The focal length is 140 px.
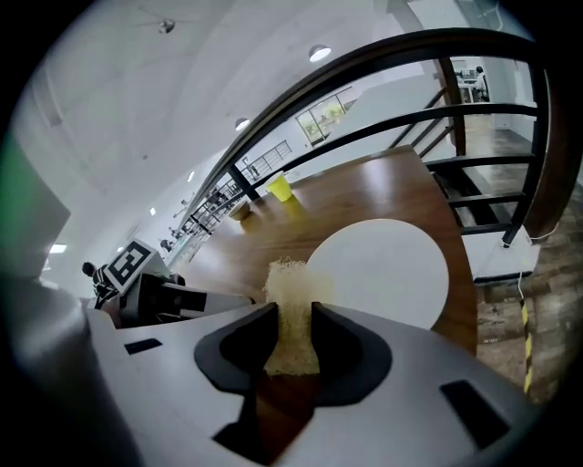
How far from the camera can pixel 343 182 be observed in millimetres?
309

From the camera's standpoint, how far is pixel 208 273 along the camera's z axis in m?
0.395

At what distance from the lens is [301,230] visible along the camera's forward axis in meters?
0.271

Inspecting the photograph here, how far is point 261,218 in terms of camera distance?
44.4 cm

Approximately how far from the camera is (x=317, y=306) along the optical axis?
9.4cm

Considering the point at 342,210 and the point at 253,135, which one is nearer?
the point at 342,210

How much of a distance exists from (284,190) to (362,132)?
1.045ft

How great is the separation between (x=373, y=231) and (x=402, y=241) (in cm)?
3.9

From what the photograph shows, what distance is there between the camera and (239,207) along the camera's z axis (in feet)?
1.876

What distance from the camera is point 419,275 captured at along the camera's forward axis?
106 millimetres

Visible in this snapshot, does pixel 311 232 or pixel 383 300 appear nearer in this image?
pixel 383 300

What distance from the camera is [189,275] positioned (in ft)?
1.707

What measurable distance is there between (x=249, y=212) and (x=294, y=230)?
371mm

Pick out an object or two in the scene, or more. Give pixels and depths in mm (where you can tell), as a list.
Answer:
- pale yellow scrub sponge [290, 285]: 109 mm
- dark railing [383, 65]

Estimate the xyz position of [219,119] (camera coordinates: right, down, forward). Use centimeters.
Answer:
(-249.2, -389.5, 345.9)

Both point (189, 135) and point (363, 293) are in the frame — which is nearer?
point (363, 293)

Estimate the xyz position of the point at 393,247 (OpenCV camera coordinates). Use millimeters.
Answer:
(115, 13, 141)

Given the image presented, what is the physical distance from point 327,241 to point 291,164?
19.07 inches
